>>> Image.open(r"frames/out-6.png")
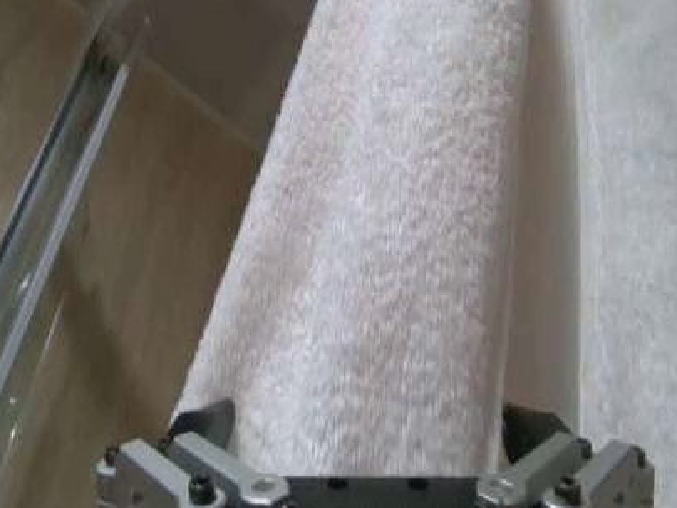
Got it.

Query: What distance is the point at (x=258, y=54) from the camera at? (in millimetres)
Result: It's about 1007 mm away.
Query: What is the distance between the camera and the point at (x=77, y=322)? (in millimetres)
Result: 861 mm, roughly.
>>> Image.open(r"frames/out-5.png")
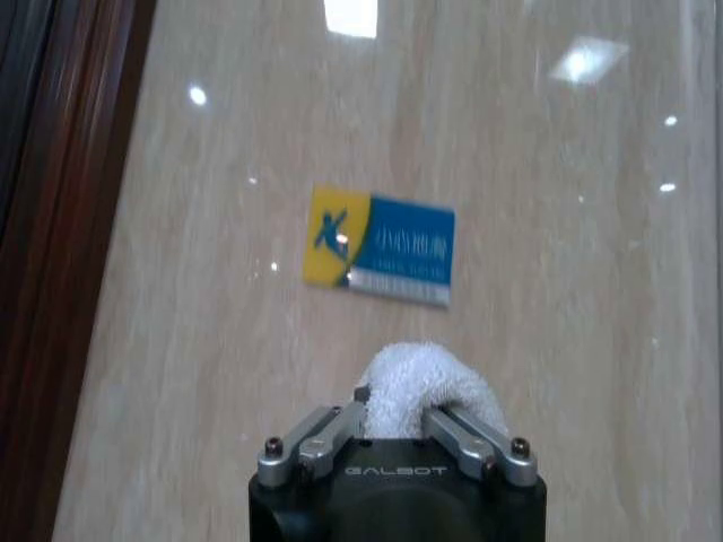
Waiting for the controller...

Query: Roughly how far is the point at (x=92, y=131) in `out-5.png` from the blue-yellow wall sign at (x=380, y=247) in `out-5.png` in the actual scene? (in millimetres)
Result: Around 247 mm, point to point.
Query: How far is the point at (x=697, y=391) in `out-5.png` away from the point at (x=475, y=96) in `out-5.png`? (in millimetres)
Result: It's about 263 mm.
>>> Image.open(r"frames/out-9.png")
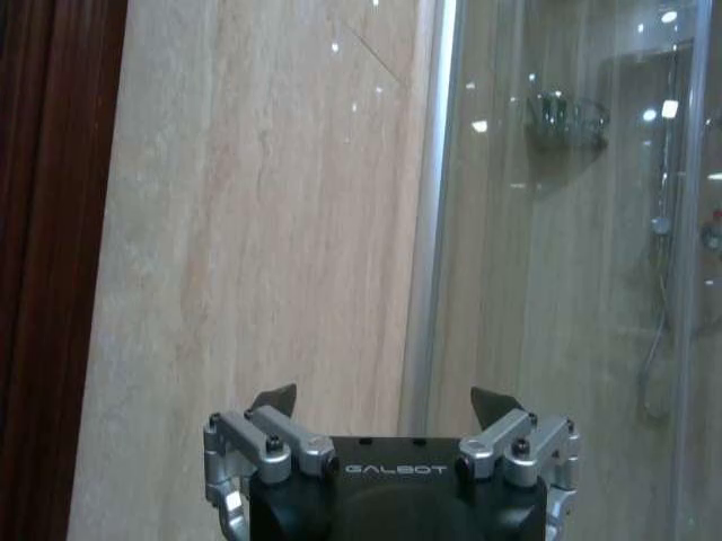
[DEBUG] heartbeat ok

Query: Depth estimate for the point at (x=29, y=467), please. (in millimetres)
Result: Around 259 mm.
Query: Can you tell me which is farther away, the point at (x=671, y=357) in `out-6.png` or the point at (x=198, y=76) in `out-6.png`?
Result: Probably the point at (x=198, y=76) in `out-6.png`.
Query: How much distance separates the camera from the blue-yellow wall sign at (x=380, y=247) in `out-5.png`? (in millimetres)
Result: It's 311 mm away.
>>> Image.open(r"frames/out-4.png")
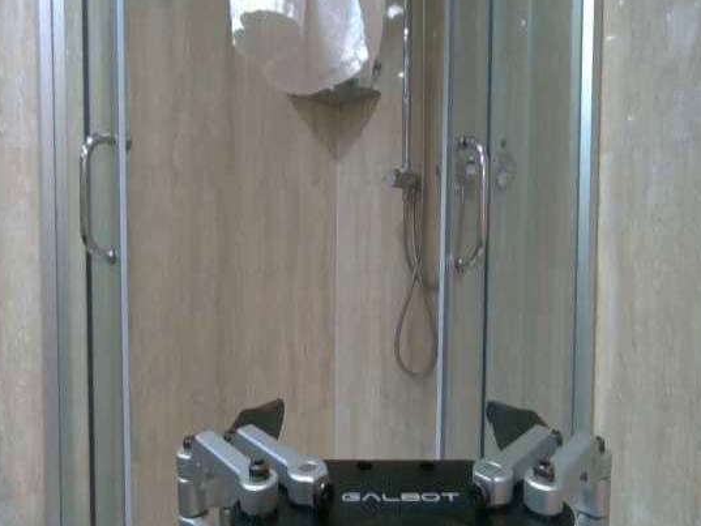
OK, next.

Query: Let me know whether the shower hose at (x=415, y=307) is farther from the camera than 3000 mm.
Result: No
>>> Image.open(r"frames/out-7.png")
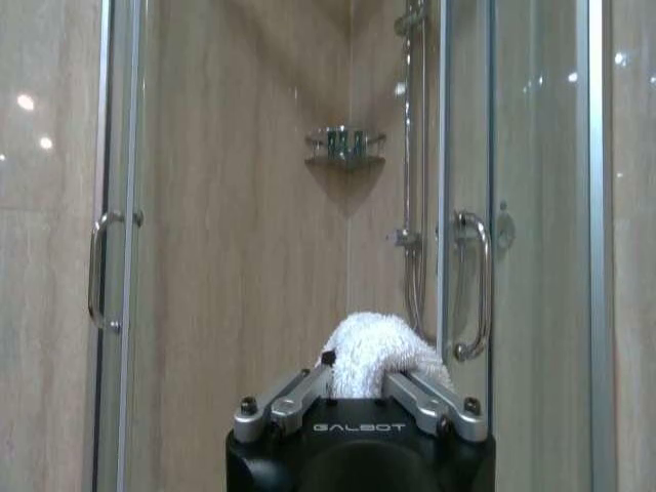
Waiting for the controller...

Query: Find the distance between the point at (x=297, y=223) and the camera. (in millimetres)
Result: Around 1249 mm.
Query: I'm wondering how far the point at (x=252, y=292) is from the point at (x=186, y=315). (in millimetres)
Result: The distance is about 220 mm.
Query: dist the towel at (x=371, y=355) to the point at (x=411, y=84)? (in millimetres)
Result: Roughly 1035 mm.
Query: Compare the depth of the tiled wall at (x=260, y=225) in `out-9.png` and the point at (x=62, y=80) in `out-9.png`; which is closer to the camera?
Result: The point at (x=62, y=80) in `out-9.png` is in front.
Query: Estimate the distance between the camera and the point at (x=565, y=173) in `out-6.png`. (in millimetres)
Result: The depth is 270 mm.
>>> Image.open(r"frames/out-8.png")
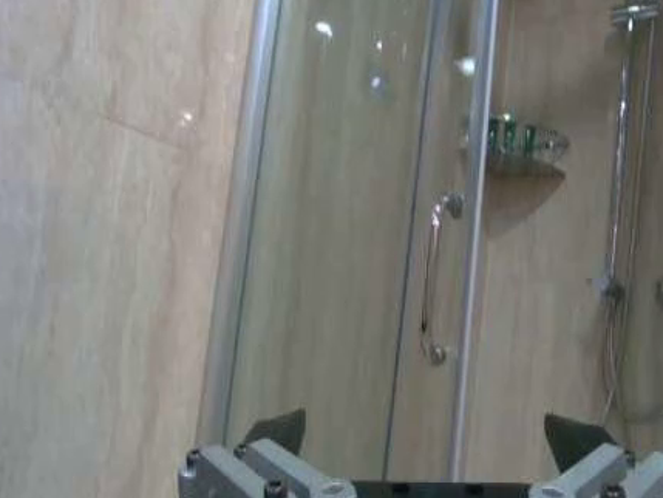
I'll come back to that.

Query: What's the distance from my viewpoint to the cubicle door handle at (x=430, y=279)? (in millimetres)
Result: Approximately 587 mm.
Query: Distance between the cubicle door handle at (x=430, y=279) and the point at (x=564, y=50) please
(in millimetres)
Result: Best guess: 1045 mm.
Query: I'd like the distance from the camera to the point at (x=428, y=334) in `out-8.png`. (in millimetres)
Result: 576 mm from the camera.
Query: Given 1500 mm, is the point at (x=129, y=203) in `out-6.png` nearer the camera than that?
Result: Yes
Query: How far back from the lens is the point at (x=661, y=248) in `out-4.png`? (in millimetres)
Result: It's 781 mm away.
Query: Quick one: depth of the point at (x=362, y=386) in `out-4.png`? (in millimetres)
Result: Close to 1393 mm.
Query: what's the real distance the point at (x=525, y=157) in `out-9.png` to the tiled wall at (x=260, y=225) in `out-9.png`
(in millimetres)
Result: approx 452 mm
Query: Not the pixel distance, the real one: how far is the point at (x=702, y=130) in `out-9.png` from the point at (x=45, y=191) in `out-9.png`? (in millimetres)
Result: Close to 709 mm.
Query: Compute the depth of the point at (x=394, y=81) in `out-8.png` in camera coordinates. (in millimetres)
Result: About 697 mm.
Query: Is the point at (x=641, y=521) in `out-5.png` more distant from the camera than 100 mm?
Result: Yes
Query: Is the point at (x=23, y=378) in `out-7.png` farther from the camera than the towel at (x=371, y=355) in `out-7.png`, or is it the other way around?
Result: The farther one is the point at (x=23, y=378) in `out-7.png`.
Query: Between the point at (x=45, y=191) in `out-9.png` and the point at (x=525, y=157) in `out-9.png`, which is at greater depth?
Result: The point at (x=525, y=157) in `out-9.png` lies farther out.
